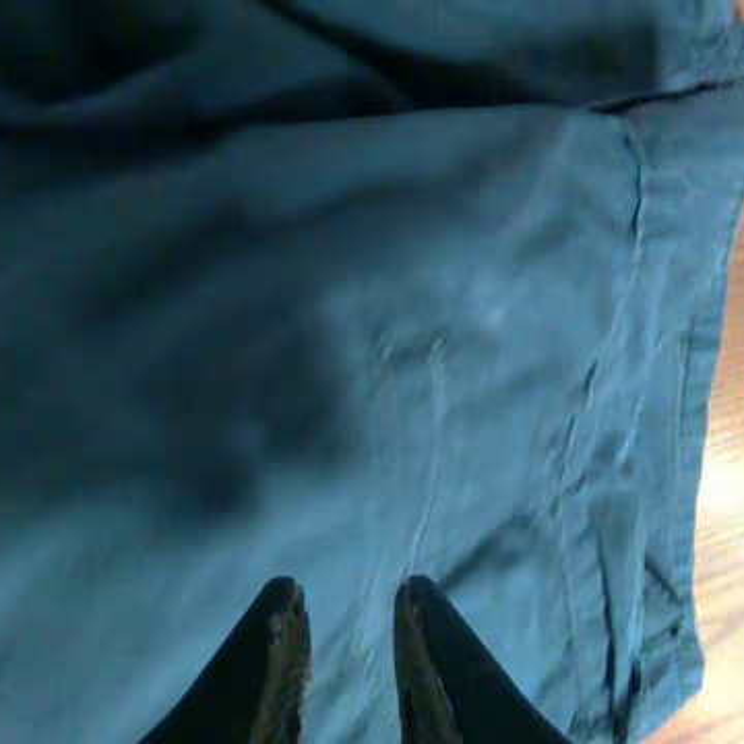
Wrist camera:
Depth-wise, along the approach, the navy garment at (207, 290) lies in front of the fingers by 6.8 centimeters.
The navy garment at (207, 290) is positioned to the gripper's left.
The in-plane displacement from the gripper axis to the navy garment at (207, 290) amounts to 3.0 centimeters to the left and 2.5 centimeters up.
